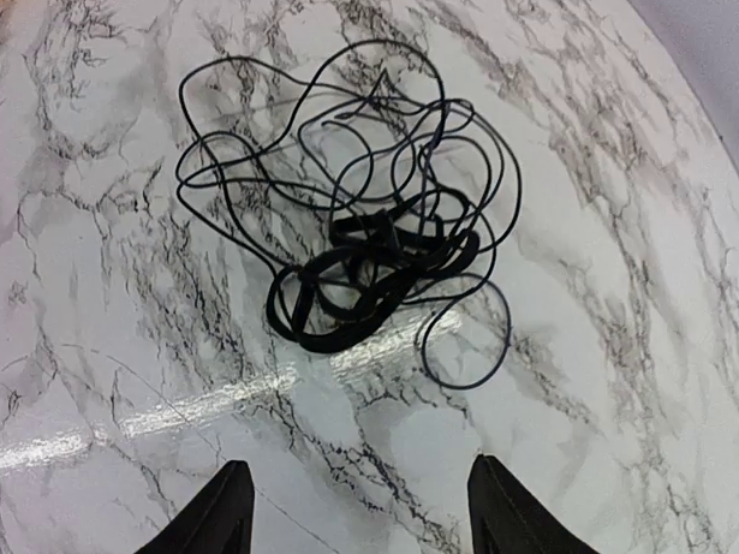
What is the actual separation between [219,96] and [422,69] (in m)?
0.126

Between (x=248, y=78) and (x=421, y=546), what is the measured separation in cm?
27.5

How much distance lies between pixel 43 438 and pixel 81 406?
0.108ft

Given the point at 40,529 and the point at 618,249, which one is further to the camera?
the point at 618,249

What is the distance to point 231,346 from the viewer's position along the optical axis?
18.7 cm

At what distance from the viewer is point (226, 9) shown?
0.234 m

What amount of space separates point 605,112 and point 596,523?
27.5 cm

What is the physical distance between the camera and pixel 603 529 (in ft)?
0.616

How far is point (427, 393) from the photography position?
0.194 metres

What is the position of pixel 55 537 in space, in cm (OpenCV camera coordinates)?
(-16.8, 14.2, 14.7)

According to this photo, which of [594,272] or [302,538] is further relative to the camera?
[594,272]

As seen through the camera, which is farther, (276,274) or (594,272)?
(594,272)

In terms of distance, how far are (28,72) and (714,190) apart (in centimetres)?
54.8

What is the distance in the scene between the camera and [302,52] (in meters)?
0.231

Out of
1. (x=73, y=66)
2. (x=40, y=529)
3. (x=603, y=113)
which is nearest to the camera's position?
(x=40, y=529)

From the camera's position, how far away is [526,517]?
0.066 metres

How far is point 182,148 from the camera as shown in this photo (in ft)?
0.675

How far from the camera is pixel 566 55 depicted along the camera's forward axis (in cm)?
26.4

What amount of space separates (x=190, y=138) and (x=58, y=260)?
0.332 ft

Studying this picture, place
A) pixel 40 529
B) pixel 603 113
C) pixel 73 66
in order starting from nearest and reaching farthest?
pixel 40 529 < pixel 73 66 < pixel 603 113

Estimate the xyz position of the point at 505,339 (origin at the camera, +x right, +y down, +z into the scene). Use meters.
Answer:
(0.070, 0.032, 0.205)

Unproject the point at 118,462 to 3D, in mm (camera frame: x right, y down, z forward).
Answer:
(-123, 92, 165)

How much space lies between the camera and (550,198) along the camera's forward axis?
0.752 ft
